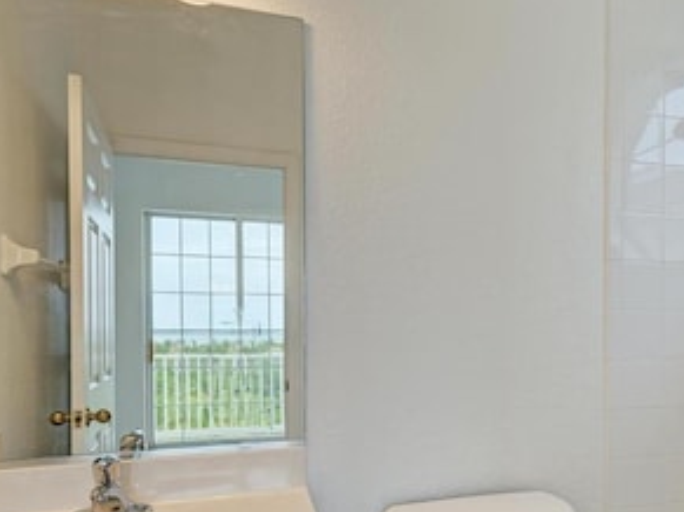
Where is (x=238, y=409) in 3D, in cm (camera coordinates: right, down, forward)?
(-23, 36, 143)

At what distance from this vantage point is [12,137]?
4.70 feet

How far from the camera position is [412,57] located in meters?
1.55

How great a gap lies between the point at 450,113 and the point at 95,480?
3.82ft

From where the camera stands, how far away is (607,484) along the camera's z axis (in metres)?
1.52

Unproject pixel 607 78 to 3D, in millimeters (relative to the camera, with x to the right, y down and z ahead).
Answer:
(742, -484, 1640)

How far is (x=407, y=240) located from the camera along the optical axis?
1.50 meters

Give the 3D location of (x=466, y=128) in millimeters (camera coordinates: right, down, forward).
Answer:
(330, -319, 1558)

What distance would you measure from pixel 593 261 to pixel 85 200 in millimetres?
1236

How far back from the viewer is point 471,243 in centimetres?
153

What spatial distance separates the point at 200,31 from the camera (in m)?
1.50

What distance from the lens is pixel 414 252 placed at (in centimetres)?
150

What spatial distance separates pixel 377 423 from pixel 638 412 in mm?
747

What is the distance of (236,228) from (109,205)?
0.27 metres

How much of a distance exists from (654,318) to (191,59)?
1.35 meters

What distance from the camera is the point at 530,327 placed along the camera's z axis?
1.53 meters

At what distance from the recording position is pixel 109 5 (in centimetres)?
147

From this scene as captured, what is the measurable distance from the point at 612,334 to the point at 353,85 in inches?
36.8
